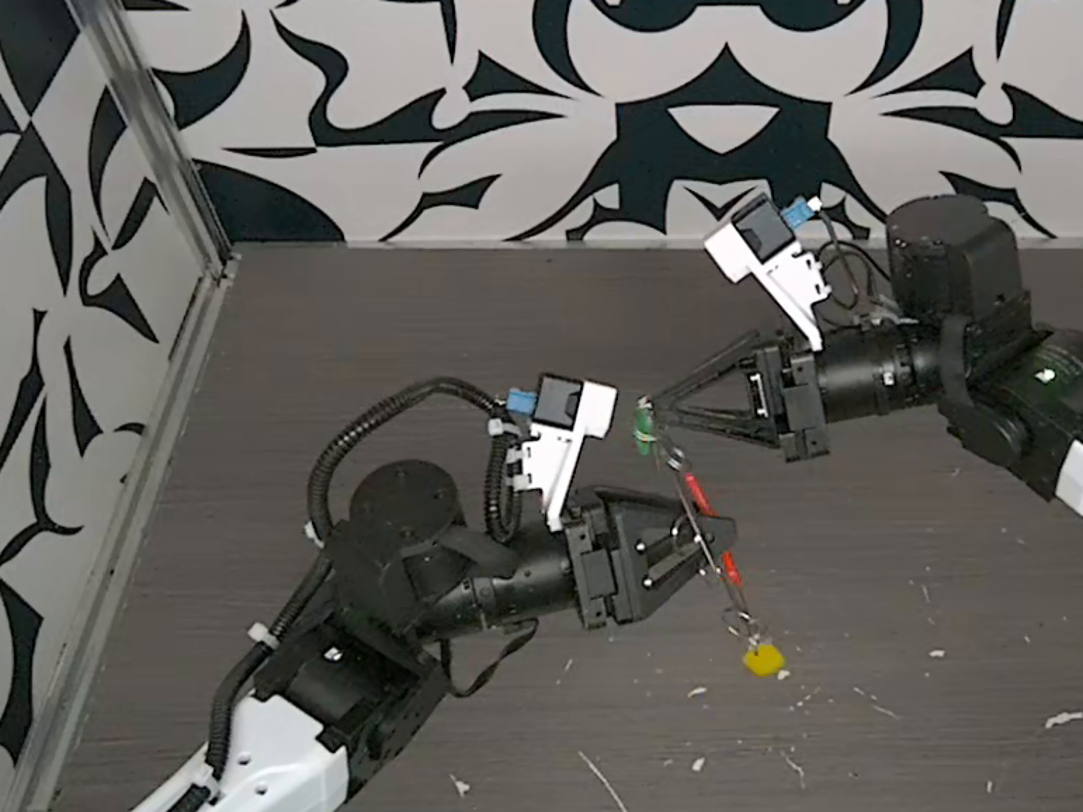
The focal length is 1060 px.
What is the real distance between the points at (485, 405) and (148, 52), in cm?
69.1
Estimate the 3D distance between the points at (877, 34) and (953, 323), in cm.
59.1
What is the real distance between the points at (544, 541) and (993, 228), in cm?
30.6
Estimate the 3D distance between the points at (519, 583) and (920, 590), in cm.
47.4
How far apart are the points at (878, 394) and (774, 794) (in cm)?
40.4
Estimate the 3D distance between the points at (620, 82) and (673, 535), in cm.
63.3
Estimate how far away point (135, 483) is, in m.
1.09
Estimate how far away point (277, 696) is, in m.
0.55
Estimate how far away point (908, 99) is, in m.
1.14
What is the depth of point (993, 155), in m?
1.19
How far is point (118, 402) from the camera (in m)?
1.06
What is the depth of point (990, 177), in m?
1.21
